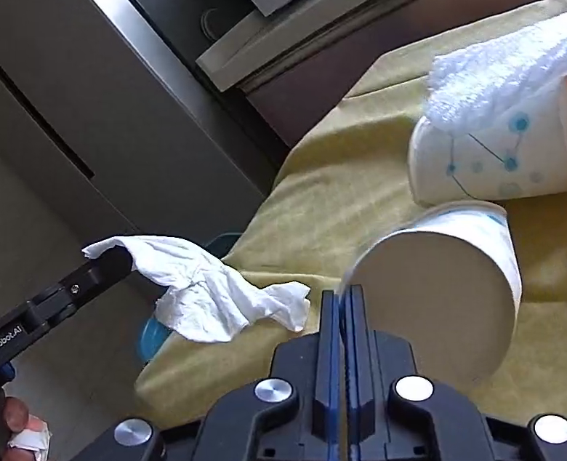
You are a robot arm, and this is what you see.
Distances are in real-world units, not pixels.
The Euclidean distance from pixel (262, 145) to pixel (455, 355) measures 82 cm.
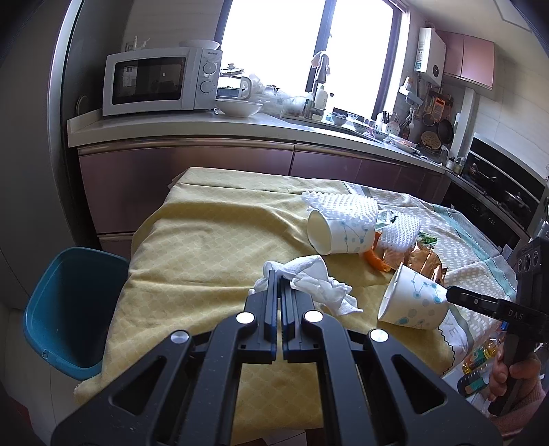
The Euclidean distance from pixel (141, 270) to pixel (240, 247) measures 12 cm.
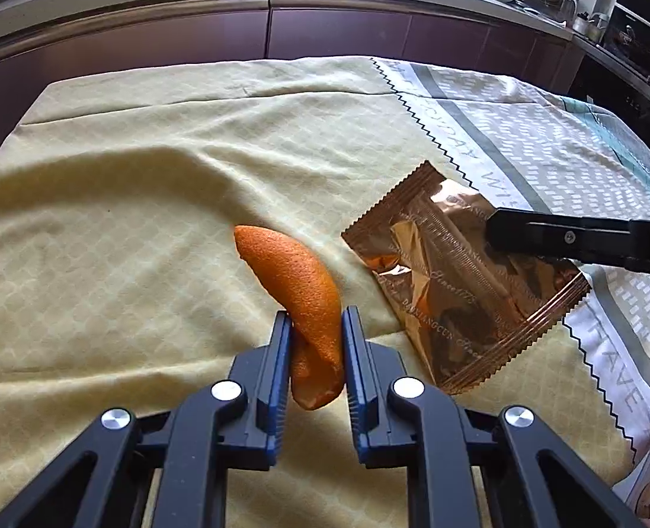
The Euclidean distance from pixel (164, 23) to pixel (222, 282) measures 46 cm.
